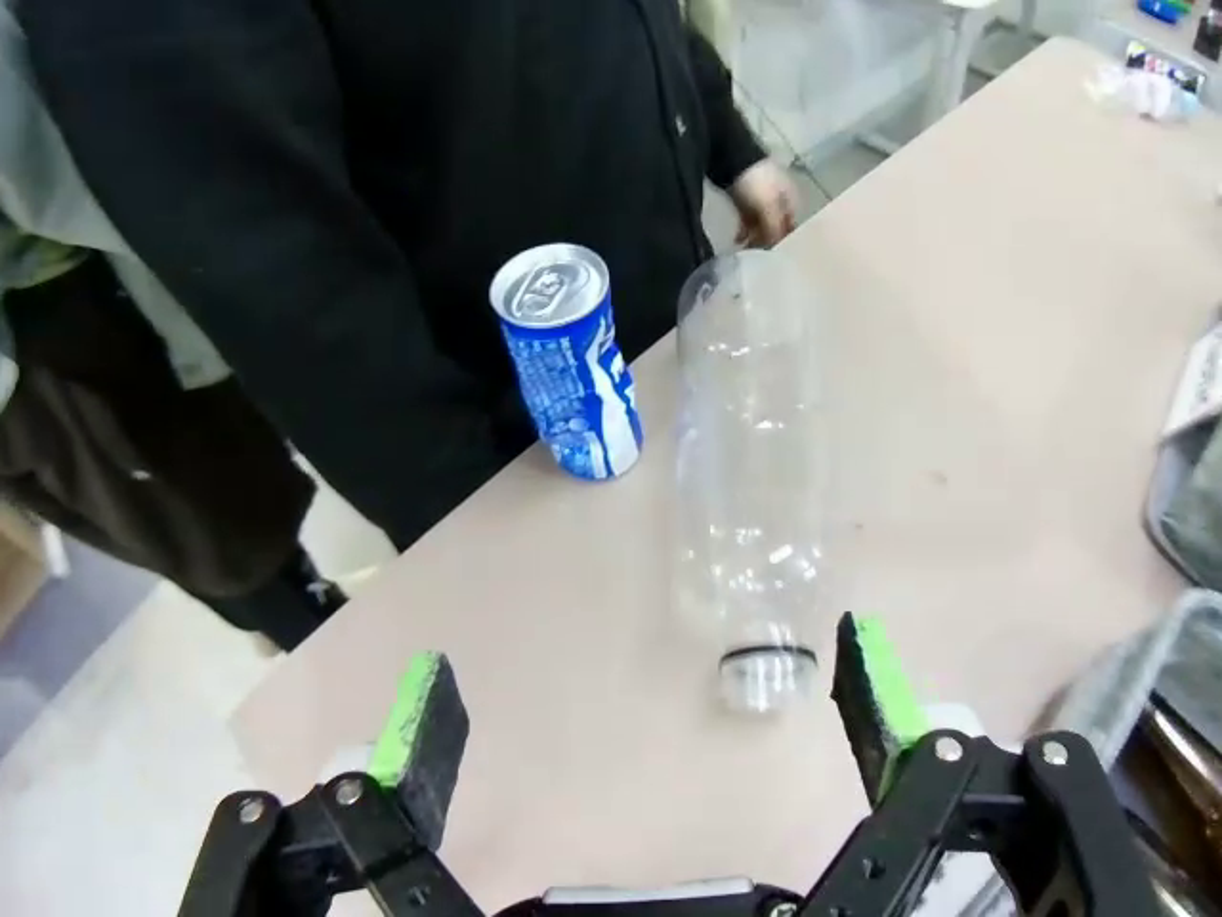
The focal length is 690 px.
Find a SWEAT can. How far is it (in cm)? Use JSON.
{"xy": [548, 295], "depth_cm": 28.9}
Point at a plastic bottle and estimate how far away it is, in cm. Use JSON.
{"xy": [757, 616], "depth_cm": 26.5}
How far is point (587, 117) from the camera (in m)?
0.344
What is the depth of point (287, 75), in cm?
23.8
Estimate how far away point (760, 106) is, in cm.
181.4
